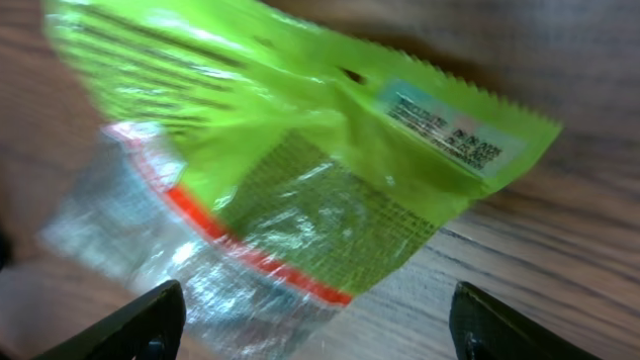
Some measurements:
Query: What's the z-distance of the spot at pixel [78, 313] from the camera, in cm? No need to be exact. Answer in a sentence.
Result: From where the picture was taken, the spot at pixel [78, 313] is about 26 centimetres away.
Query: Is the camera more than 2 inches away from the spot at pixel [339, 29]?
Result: yes
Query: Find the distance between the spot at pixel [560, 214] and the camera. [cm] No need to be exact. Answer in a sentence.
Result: The camera is separated from the spot at pixel [560, 214] by 10 centimetres.
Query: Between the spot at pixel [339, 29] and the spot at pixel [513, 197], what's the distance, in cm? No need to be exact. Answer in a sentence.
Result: The spot at pixel [339, 29] and the spot at pixel [513, 197] are 8 centimetres apart.
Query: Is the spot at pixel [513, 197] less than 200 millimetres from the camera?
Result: yes
